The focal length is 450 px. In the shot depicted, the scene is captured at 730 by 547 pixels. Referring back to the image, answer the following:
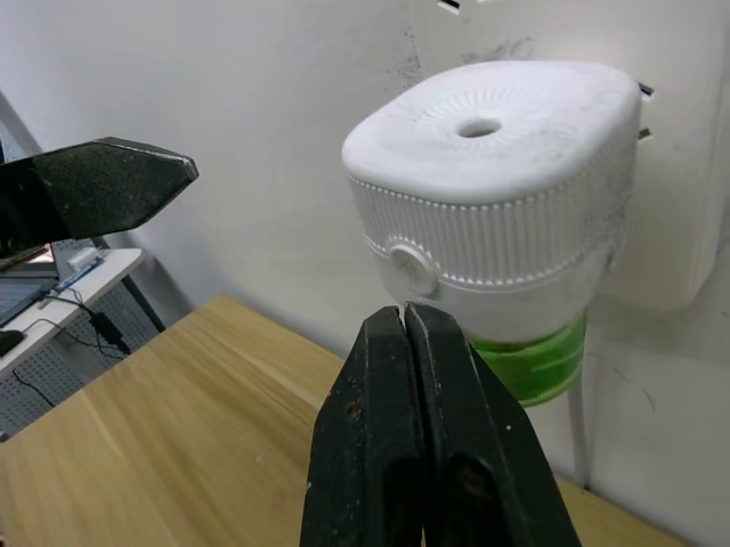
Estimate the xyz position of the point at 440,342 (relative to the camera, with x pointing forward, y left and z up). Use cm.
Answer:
(7.5, -1.3, -1.2)

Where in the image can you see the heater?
[489,171]

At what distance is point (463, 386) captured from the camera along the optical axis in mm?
67

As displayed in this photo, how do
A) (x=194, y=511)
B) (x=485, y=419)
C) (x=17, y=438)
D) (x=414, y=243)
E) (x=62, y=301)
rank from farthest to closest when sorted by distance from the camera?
(x=62, y=301), (x=17, y=438), (x=194, y=511), (x=414, y=243), (x=485, y=419)

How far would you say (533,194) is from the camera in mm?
75

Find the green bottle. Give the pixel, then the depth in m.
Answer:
(532,358), 0.106 m

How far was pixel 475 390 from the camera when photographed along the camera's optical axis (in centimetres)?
6.7

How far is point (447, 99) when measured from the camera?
0.11 metres

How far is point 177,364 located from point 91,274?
482 mm

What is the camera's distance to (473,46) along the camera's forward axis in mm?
132

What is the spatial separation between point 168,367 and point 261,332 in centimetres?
12.8

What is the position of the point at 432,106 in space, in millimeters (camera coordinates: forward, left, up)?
(108, -17, 41)

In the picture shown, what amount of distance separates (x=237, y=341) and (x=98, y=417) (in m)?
0.18

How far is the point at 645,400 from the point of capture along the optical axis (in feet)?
0.67

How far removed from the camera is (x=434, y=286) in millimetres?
96

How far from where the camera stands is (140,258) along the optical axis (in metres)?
0.90

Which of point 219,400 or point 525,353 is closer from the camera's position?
point 525,353

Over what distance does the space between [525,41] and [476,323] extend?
0.08 m

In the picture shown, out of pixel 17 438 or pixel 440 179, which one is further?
pixel 17 438
